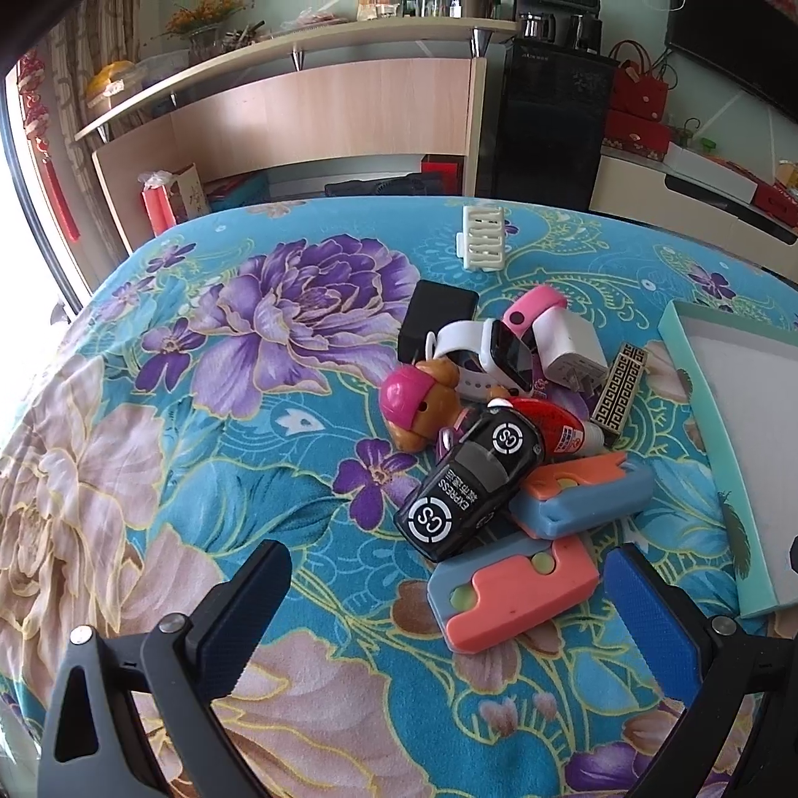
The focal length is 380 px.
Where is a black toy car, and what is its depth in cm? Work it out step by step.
Position in the image: (484, 469)
Opposite edges: (415, 547), (527, 419)
Apparent size = √((527 - 415)² + (547 - 419)²) = 170 px
Real size ≈ 6.7 cm
Depth = focal length · real size / apparent size = 380 · 6.7 / 170 = 15.0 cm
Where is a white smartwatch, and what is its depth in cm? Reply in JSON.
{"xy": [504, 356], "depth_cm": 18.2}
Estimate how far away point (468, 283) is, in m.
0.280
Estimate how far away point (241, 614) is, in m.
0.076
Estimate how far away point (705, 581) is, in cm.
15.6
